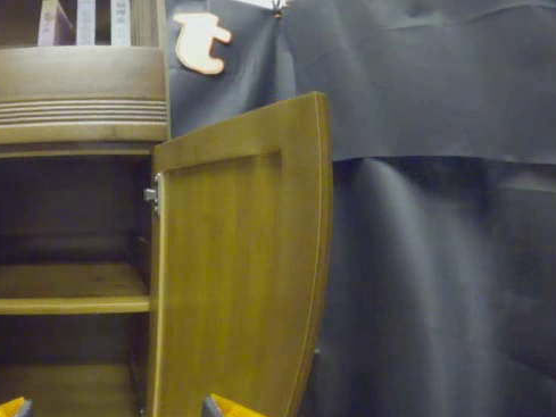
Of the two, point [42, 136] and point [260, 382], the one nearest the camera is point [260, 382].
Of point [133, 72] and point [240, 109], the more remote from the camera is point [240, 109].
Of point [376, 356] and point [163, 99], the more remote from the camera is point [376, 356].
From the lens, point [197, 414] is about 13 inches away.
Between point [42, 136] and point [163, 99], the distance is 6 inches.
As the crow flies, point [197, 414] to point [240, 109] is 39 inches.
